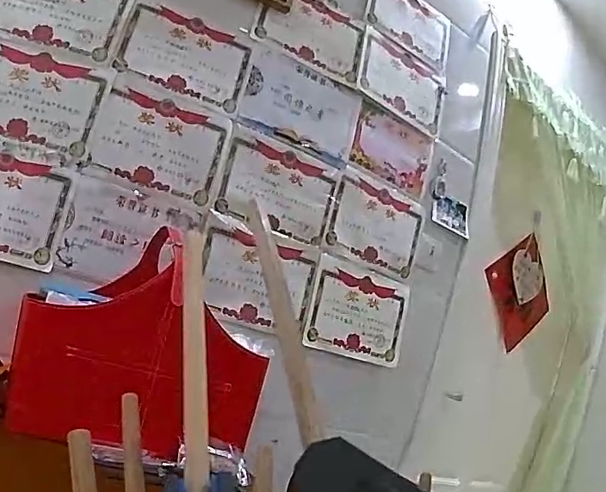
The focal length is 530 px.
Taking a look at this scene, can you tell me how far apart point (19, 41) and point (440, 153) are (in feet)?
3.419

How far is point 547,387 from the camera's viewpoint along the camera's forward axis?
1891 mm

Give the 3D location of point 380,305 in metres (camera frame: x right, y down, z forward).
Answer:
(0.189, 0.139, 1.275)

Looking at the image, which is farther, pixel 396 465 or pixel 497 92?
pixel 497 92

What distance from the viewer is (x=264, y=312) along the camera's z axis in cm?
110.7

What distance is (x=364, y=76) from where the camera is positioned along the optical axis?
126.7 centimetres

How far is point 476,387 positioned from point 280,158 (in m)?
0.998

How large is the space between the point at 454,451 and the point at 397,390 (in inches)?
17.93

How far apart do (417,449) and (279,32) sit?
1.112 m

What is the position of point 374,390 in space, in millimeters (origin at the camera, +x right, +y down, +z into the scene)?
(180, 346, 1264)

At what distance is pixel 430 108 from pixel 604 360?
134.2cm

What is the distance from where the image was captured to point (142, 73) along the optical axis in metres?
0.983

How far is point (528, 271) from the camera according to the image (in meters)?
1.789

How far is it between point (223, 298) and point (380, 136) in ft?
1.847

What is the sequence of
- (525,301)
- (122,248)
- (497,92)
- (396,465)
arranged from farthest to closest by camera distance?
1. (525,301)
2. (497,92)
3. (396,465)
4. (122,248)

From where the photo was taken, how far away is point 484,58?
60.37 inches

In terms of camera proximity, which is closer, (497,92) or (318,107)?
(318,107)

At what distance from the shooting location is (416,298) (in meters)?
1.338

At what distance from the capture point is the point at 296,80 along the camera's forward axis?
116.3 cm

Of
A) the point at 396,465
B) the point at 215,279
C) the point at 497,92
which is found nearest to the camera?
the point at 215,279

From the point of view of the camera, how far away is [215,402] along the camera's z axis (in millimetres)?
827

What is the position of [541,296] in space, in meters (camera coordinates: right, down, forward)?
(0.894, 0.143, 1.837)
